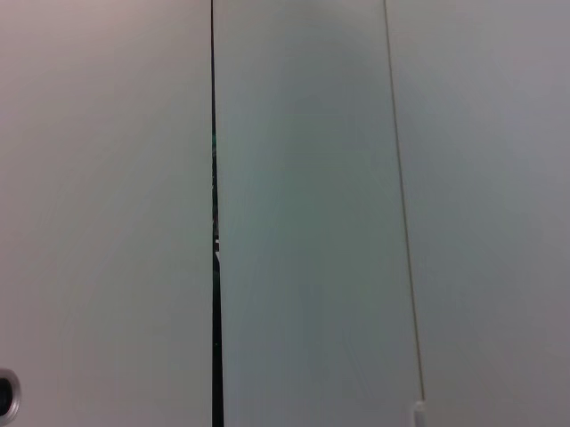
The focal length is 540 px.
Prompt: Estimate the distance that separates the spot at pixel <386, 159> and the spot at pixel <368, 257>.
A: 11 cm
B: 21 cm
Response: A

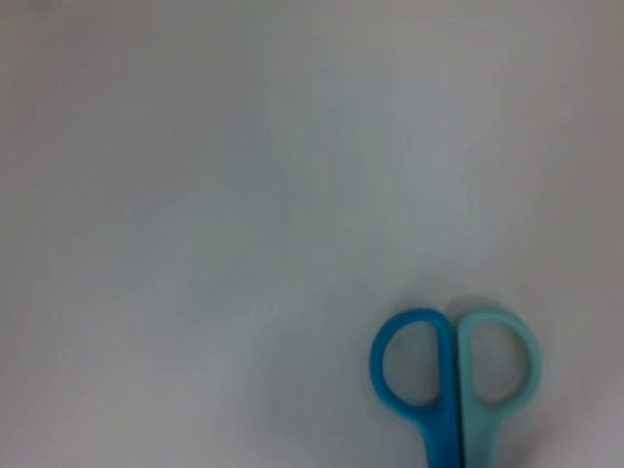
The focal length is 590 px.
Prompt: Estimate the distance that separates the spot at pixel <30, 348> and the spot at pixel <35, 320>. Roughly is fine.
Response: 1 cm.

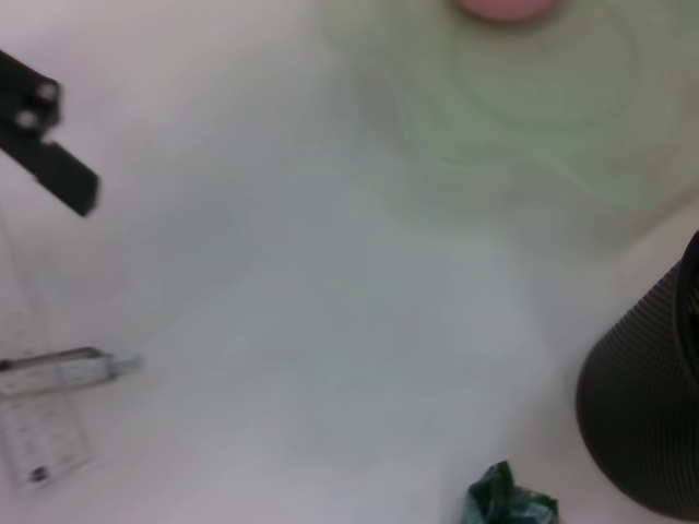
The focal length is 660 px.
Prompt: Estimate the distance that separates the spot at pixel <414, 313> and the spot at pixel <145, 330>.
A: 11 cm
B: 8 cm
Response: A

